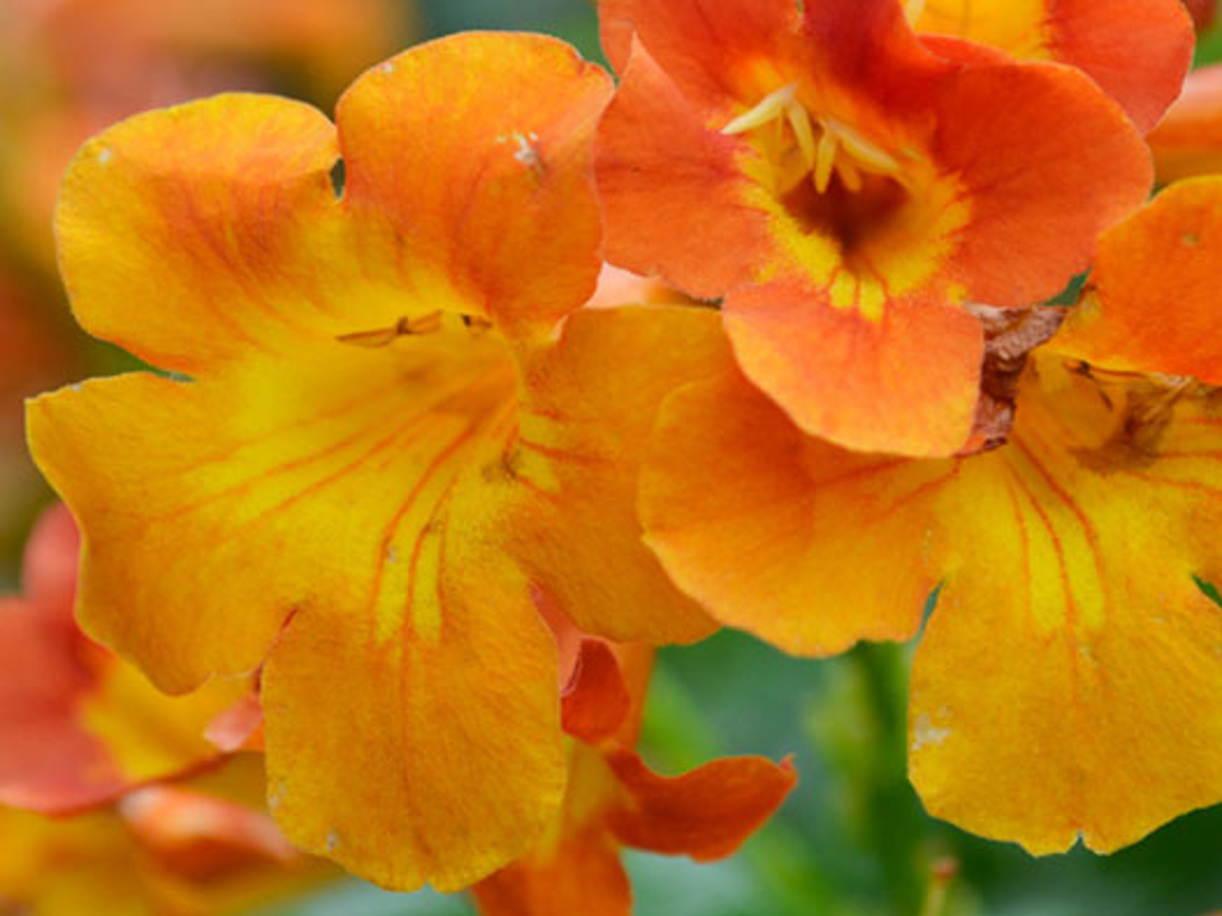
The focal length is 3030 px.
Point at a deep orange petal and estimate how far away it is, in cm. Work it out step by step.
Position in the image: (604, 467)
Opposite edges: (590, 631), (620, 309)
Span in pixels = sqrt((620 - 590)^2 + (631 - 309)^2) = 323 px
Actual span ≈ 1.7 cm
Depth = focal length * actual span / span in pixels = 3030 * 1.7 / 323 = 15.9 cm
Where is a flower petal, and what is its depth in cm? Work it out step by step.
Position in the image: (1067, 659)
Opposite edges: (1021, 404), (1109, 849)
Span in pixels = sqrt((1109 - 1021)^2 + (849 - 404)^2) = 454 px
Actual span ≈ 2.4 cm
Depth = focal length * actual span / span in pixels = 3030 * 2.4 / 454 = 16.0 cm
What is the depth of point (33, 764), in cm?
20.0
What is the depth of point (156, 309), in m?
0.170
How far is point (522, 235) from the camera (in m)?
0.161
